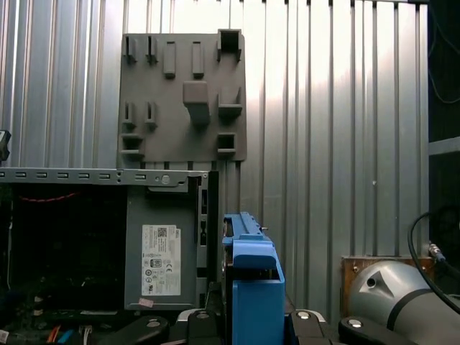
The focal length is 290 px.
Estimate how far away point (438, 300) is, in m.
0.359
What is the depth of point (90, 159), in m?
0.469
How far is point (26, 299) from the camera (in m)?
0.436
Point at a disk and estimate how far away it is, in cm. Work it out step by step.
Location: (252, 281)
Edge pixels: (226, 279), (284, 277)
Size in the image = √((284 - 226)² + (279 - 277)²) = 58 px
Real size ≈ 2.3 cm
Distance from the camera = focal length · real size / size in the image = 290 · 2.3 / 58 = 11.5 cm
